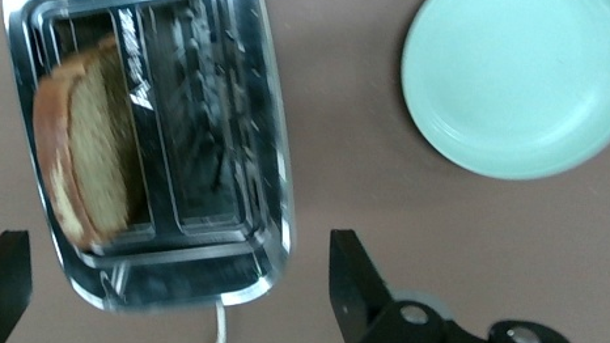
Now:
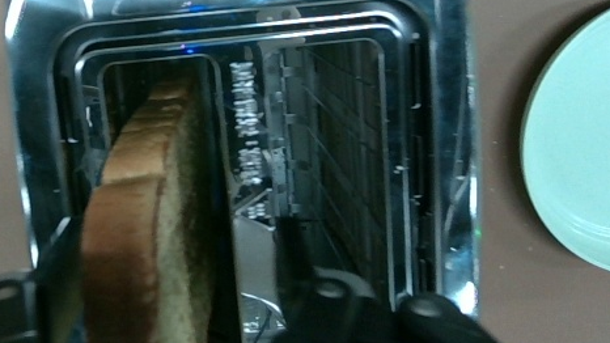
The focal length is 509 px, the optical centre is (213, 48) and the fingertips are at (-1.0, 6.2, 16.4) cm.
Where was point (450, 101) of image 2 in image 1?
[243, 28]
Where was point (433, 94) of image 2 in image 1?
[233, 25]
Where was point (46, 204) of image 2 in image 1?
[29, 98]
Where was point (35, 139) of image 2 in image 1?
[20, 61]
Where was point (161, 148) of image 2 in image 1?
[85, 61]
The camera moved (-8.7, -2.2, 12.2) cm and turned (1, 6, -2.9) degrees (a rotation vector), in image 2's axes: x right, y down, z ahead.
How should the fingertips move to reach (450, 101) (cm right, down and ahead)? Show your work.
Same point in image 1: (243, 28)
Lens distortion: small
Without the rotation = (243, 28) rotated by (-1, -6, 2.9) degrees = (190, 37)
Parallax in x = 190 - 450 = -260 px
Pixels from centre = 190 - 213 = -23 px
Depth = (focal length × move right - pixels from centre × move ahead) / parallax = (509 × (-8.7) - (-23) × 12.2) / (-260) = (-4428.3 - (-280.6)) / (-260) = -4147.7 / (-260) = 16.0 cm
Right of the camera = (x - centre x) × depth / focal length = (450 - 213) × 16.0 / 509 = 7.4 cm
Down from the camera = (y - centre y) × depth / focal length = (101 - 48) × 16.0 / 509 = 1.7 cm
Offset = (right, down, depth) - fingertips = (7.4, 1.7, 16.0) - (-1.0, 6.2, 16.4) = (8.4, -4.5, -0.4) cm
Between the fingers? no
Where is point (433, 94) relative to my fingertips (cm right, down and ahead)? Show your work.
Same point in image 1: (233, 25)
Lens distortion: small
Without the rotation = (233, 25) rotated by (-1, -6, 2.9) degrees = (181, 34)
Parallax in x = 181 - 433 = -252 px
Pixels from centre = 181 - 213 = -32 px
Depth = (focal length × move right - pixels from centre × move ahead) / parallax = (509 × (-8.7) - (-32) × 12.2) / (-252) = (-4428.3 - (-390.4)) / (-252) = -4037.9 / (-252) = 16.0 cm
Right of the camera = (x - centre x) × depth / focal length = (433 - 213) × 16.0 / 509 = 6.9 cm
Down from the camera = (y - centre y) × depth / focal length = (94 - 48) × 16.0 / 509 = 1.4 cm
Offset = (right, down, depth) - fingertips = (6.9, 1.4, 16.0) - (-1.0, 6.2, 16.4) = (7.9, -4.8, -0.4) cm
Between the fingers? no
